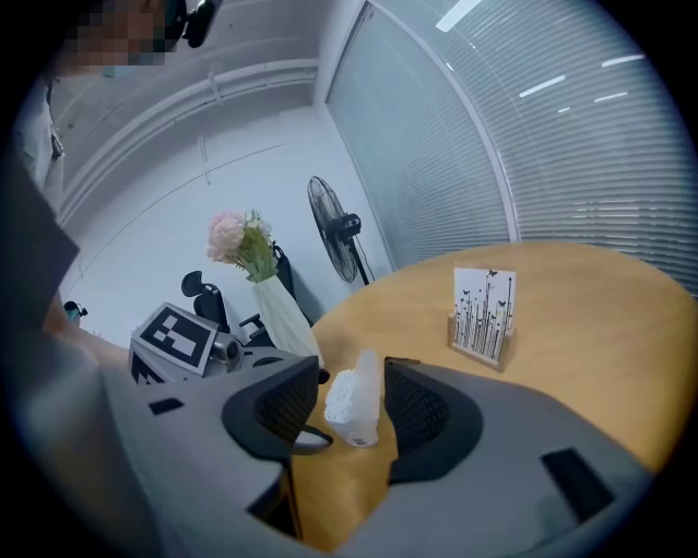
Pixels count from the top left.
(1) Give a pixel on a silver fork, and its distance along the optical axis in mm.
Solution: silver fork not visible
(2) How far is the container at (346, 407) from where the picture was taken? [mm] No need to be exact.
Solution: 141 mm
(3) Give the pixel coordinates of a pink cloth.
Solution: not in this picture
(4) Please estimate how far the surface at (288, 150) lies from the surface at (202, 269). [mm] No need to be exact.
Solution: 1436 mm
